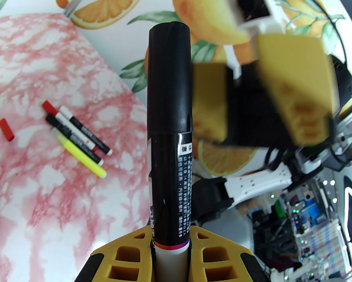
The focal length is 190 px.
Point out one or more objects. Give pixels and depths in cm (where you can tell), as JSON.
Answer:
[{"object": "loose red cap", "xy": [7, 129]}, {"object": "black-labelled pen", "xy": [170, 187], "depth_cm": 5.7}, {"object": "pink marble table", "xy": [41, 192], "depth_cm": 21.8}]

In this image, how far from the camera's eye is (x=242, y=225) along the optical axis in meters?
0.730

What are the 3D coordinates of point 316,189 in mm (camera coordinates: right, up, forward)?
(563, -182, 524)

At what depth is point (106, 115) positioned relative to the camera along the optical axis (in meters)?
0.431

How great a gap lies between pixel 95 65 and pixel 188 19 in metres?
0.322

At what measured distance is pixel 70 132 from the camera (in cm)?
30.8

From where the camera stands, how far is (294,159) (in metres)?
0.398

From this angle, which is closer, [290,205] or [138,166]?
[138,166]

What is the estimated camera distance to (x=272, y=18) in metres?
0.101

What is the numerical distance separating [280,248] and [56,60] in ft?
11.397

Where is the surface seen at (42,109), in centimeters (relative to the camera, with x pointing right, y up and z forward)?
(-24.6, 6.1, 28.7)

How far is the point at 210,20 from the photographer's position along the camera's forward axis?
47.2 cm

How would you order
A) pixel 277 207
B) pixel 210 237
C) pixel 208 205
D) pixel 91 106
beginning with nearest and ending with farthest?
pixel 210 237 < pixel 208 205 < pixel 91 106 < pixel 277 207

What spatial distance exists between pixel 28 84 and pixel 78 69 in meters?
0.175

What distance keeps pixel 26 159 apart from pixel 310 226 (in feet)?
11.566

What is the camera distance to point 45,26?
0.375m

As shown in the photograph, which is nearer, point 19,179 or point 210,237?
point 210,237

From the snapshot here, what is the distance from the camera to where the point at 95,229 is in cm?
26.2
